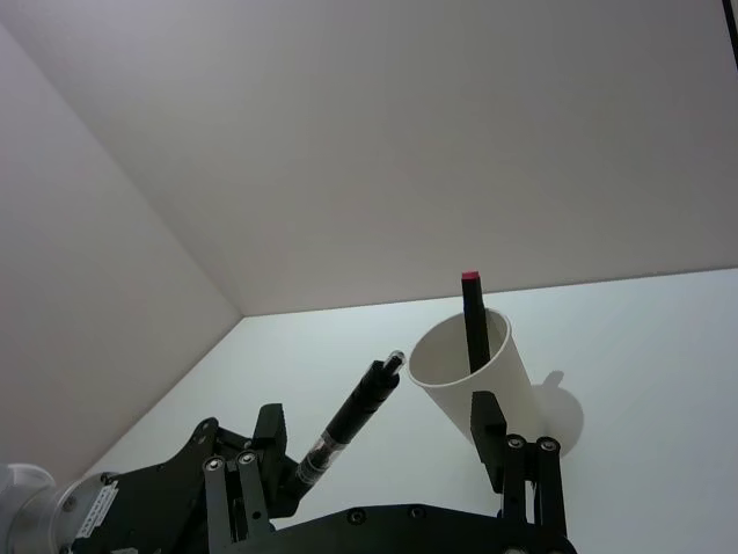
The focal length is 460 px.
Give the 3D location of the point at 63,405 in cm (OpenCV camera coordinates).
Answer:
(-53.5, 22.4, 78.7)

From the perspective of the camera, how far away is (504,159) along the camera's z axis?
1.564 feet

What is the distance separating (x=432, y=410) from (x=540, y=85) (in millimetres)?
340

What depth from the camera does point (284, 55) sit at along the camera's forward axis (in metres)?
0.535

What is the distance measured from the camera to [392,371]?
0.156 m

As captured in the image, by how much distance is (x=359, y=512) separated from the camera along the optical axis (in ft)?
0.391

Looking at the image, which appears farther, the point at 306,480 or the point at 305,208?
the point at 305,208

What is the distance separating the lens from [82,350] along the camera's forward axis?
0.810 meters

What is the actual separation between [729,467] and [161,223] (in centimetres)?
92.3

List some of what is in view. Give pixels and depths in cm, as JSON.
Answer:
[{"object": "pen", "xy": [350, 418], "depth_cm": 17.2}]

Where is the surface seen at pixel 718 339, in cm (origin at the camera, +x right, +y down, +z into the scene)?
(29.3, 5.2, 38.0)

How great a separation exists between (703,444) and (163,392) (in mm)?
880

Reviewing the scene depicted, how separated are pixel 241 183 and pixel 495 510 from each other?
0.592 metres

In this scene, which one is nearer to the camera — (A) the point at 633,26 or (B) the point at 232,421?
(A) the point at 633,26

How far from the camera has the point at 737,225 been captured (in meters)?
0.399

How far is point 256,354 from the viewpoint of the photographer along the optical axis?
2.751 ft

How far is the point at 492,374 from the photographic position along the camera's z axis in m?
0.330

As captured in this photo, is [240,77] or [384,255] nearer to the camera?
[240,77]
